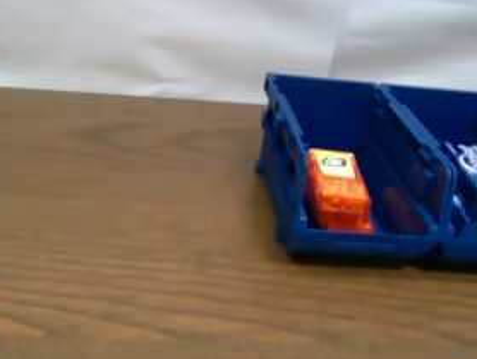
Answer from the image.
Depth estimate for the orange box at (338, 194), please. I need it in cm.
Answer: 39.3
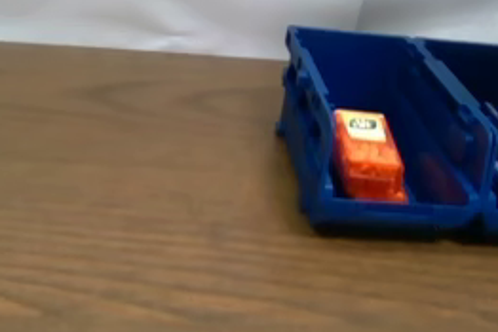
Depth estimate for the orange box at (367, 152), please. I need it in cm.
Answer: 39.7
